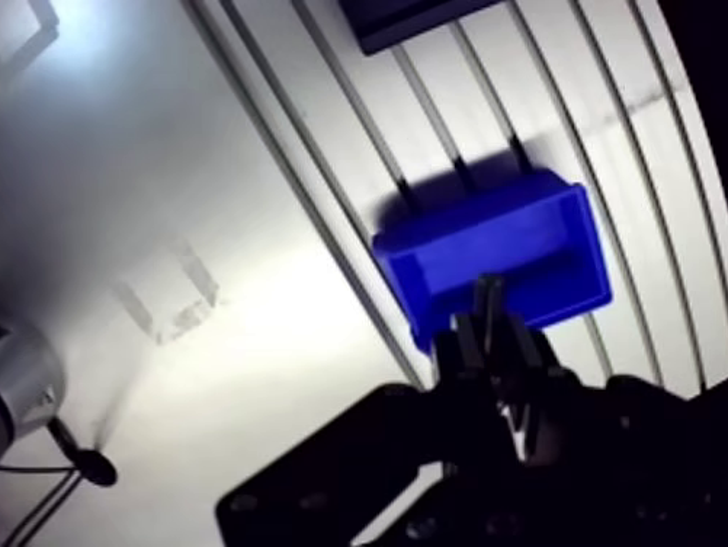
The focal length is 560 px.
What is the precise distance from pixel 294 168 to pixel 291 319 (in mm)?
136

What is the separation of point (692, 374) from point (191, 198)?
21.07 inches

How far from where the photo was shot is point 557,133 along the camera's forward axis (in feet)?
1.434

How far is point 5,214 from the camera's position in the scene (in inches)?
18.49

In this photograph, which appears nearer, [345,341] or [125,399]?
[345,341]

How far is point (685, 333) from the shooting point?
502 mm

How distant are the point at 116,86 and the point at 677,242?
52.6 cm

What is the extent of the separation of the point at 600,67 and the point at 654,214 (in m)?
0.145

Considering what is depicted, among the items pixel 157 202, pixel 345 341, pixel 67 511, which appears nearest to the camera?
pixel 157 202

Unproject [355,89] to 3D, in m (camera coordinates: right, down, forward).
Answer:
(-0.008, -0.150, 0.438)

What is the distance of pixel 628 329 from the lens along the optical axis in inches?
19.77

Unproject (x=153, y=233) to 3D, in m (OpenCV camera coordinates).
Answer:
(-0.189, -0.036, 0.474)

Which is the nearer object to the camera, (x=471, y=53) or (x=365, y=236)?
(x=471, y=53)

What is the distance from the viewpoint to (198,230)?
47.2cm

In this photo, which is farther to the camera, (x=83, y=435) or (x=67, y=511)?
(x=67, y=511)

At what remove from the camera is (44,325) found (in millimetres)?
515

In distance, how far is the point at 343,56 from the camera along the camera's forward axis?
42.3 cm

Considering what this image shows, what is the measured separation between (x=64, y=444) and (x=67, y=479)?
5.4 cm

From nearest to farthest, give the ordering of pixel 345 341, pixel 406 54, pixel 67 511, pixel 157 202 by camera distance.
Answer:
pixel 406 54, pixel 157 202, pixel 345 341, pixel 67 511

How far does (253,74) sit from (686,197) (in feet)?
1.310

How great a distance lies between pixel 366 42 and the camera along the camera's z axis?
0.391 meters

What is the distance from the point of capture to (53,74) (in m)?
0.421

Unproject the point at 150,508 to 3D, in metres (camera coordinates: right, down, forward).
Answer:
(-0.267, 0.289, 0.612)
